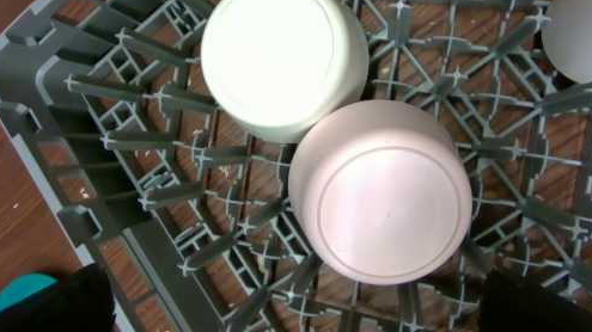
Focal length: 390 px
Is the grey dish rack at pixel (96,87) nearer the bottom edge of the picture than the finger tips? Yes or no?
No
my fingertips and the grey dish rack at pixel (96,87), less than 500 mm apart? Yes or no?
Yes
